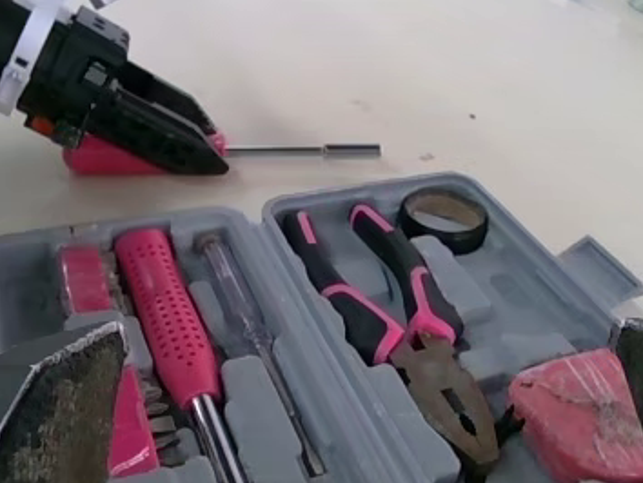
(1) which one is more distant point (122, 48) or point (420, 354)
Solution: point (122, 48)
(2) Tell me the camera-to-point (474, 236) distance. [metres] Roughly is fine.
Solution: 0.35
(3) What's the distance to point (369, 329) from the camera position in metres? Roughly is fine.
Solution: 0.29
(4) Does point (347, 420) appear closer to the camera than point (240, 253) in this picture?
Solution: yes
